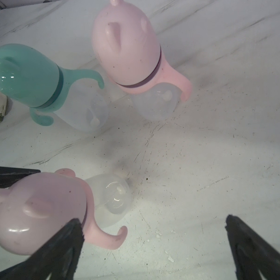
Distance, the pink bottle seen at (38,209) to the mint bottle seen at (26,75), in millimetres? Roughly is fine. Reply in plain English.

Around 143 millimetres.

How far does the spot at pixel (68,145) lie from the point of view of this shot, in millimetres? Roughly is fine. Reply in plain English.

It's about 368 millimetres away.

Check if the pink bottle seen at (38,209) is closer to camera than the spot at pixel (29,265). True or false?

False.

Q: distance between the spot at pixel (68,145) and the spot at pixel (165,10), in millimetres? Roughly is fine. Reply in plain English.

roughly 358 millimetres

